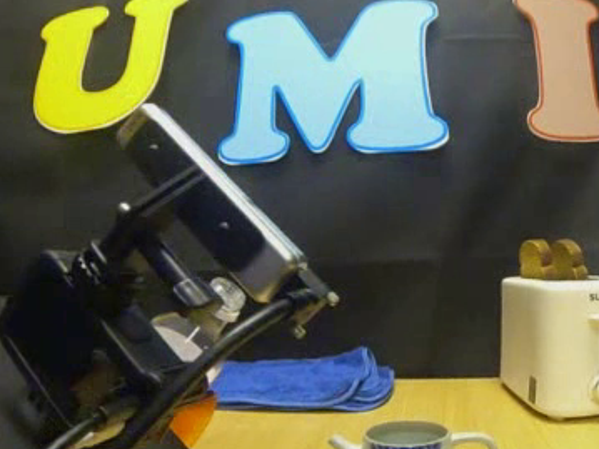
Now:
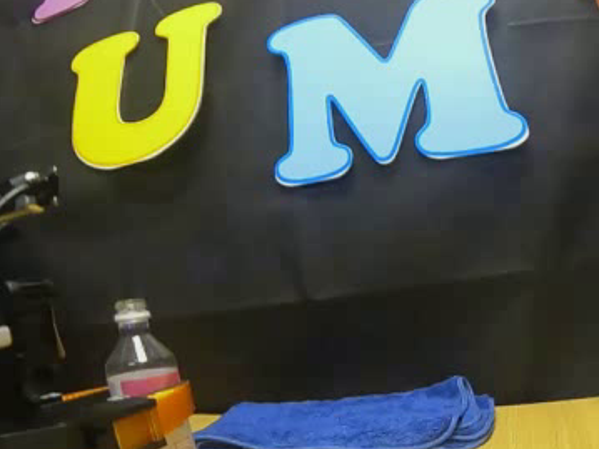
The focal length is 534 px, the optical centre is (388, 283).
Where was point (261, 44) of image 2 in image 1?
[220, 31]
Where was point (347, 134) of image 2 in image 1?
[287, 122]
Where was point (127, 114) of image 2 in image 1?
[88, 84]
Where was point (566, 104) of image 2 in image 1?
[487, 114]
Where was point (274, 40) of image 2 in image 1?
[233, 30]
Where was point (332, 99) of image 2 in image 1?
[278, 89]
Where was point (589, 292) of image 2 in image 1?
[487, 283]
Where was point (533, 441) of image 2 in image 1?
[423, 407]
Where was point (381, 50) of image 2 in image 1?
[328, 49]
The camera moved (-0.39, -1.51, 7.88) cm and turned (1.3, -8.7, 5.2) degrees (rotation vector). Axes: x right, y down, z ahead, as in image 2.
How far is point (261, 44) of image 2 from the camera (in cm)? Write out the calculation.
Same point in image 1: (220, 31)
Lens distortion: too large to triangulate
Depth: about 72.2 cm
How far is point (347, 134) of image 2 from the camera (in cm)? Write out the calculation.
Same point in image 1: (287, 122)
Lens distortion: too large to triangulate
Depth: about 69.4 cm
